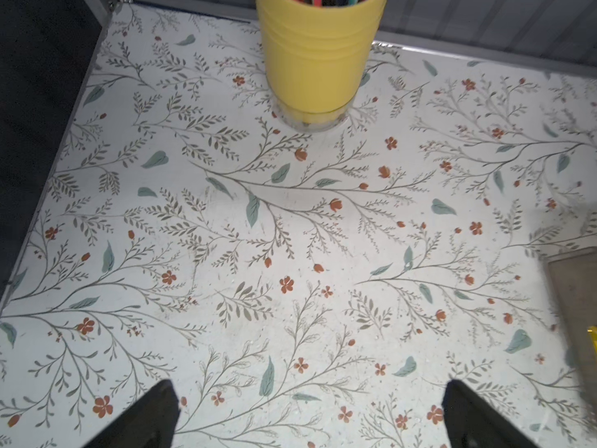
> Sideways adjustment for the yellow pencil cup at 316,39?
right 0.6 cm
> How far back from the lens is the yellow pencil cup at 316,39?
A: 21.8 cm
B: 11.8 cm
A
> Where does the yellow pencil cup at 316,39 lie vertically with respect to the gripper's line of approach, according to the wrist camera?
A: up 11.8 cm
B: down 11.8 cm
A
